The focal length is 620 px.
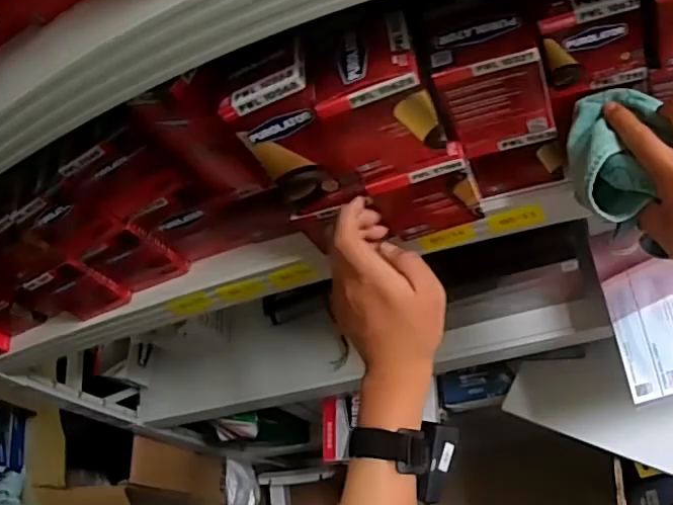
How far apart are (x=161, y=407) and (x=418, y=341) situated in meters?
0.68

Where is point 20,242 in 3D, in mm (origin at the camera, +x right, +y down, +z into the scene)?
(-304, -18, 536)

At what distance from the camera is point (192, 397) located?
1.01 meters

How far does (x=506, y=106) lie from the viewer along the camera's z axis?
16.63 inches

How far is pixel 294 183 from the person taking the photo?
488mm

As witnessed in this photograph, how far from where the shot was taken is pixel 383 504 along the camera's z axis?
432 millimetres

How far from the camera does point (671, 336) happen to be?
65.1cm

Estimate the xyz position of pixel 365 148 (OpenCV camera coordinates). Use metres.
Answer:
(0.019, -0.074, 0.445)

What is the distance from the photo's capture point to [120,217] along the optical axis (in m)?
0.55

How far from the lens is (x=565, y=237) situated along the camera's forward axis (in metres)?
0.70

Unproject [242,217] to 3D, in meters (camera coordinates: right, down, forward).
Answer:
(-0.086, -0.032, 0.560)

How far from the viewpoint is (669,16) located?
1.197 ft

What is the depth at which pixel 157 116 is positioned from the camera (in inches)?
17.34
